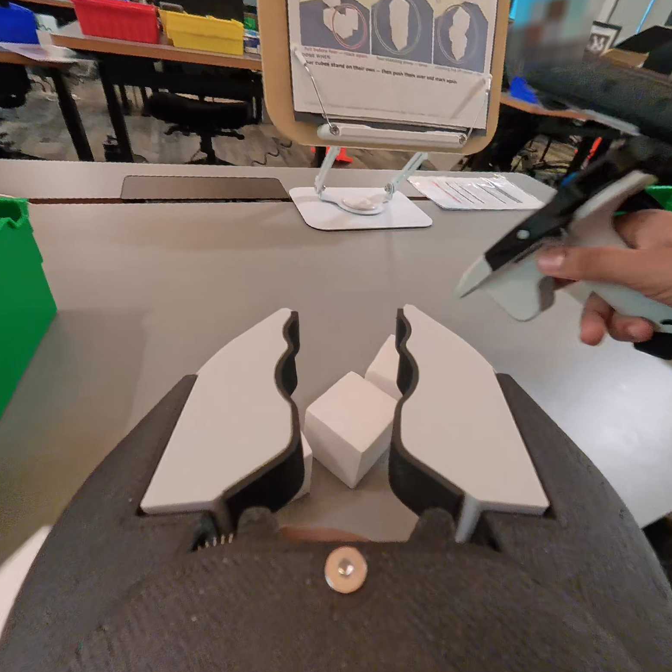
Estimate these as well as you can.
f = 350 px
estimated 3D distance, the printed sheet @ (x=386, y=32) to the tilted white cube @ (x=348, y=430)	48 centimeters
range offset the printed sheet @ (x=386, y=32) behind the tilted white cube @ (x=348, y=430)	20 centimeters
camera depth of point (x=278, y=460)	7 centimeters
shallower of point (x=606, y=215) and point (x=392, y=152)	point (x=606, y=215)
line length point (x=7, y=471) to point (x=10, y=495)	2 centimeters
farther object (point (x=10, y=495) | point (x=42, y=382))	point (x=42, y=382)
